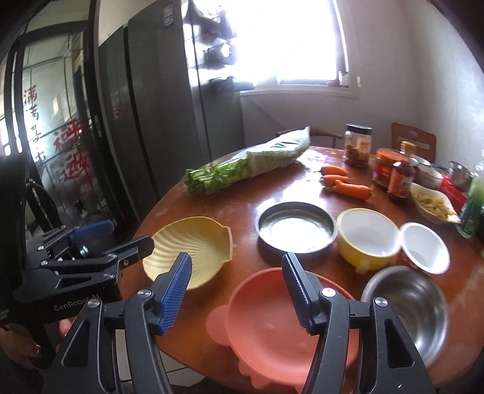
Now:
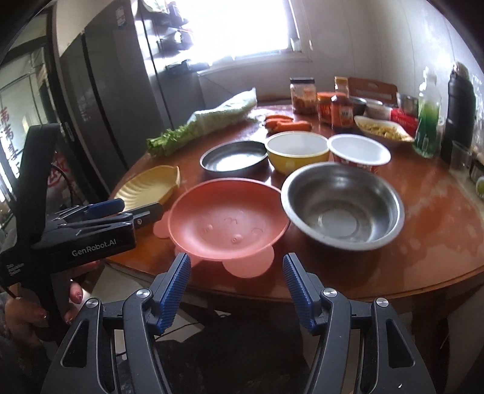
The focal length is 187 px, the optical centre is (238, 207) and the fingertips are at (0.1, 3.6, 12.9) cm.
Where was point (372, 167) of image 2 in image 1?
[436, 275]
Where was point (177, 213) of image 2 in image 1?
[236, 305]
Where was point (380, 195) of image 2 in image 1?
[436, 315]
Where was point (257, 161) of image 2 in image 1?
[326, 246]
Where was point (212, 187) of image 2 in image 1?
[278, 277]
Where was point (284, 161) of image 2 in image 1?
[359, 257]
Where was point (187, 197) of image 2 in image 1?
[248, 285]
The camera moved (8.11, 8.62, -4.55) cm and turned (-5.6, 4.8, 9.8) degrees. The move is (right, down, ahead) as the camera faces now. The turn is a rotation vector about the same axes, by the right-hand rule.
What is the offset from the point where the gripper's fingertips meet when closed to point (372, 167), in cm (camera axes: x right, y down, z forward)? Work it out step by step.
In image 1: (436, 275)
Lens distortion: too large to triangulate
Depth by eye ≈ 20.8 cm
Right of the camera ≈ 18.7 cm
Down from the camera ≈ -5.5 cm
From the fingertips = (right, down, depth) - fingertips = (18.7, -5.5, 20.8) - (0.1, 3.6, 12.9) = (18.6, -9.1, 7.9) cm
Is that point where the fingertips would close? no
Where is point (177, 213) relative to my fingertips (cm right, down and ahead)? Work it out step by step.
In image 1: (236, 305)
Lens distortion: too large to triangulate
Depth by eye ≈ 24.2 cm
Right of the camera ≈ -8.3 cm
Down from the camera ≈ 0.8 cm
From the fingertips = (right, down, depth) - fingertips = (-8.3, 0.8, 24.2) - (0.1, 3.6, 12.9) = (-8.4, -2.8, 11.3) cm
Is that point where the fingertips would close? no
